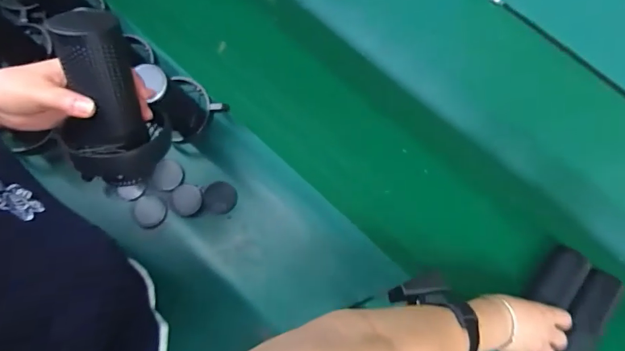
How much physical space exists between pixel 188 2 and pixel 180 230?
433mm

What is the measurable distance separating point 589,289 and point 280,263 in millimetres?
445

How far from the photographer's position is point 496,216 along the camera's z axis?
0.640 meters

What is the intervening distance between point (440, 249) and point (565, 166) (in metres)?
0.448

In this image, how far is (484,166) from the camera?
0.652 m

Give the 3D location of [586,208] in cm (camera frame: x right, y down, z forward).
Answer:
(57.3, 6.9, 83.2)

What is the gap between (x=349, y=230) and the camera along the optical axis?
63.1 cm

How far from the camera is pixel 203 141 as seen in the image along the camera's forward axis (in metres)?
0.654

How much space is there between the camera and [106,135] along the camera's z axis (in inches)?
14.78

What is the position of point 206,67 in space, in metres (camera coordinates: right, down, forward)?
(-0.189, -0.193, 0.713)

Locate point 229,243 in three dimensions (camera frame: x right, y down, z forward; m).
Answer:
(-0.129, 0.105, 0.616)

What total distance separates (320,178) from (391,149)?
129 millimetres

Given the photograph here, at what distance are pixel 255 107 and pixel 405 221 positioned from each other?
1.059ft

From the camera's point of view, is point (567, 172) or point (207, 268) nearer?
point (207, 268)

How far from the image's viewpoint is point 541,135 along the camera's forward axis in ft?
2.886

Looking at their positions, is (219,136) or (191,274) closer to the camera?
(191,274)

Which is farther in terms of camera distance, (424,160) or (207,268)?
(424,160)

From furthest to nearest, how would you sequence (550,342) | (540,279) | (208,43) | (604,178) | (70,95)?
(604,178)
(208,43)
(540,279)
(550,342)
(70,95)

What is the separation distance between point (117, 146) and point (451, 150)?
49.8 cm

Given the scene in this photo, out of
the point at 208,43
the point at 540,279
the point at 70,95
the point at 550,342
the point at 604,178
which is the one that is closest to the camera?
the point at 70,95

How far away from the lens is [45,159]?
60.4cm

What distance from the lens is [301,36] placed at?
0.721 m

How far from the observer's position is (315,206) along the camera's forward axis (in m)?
0.644
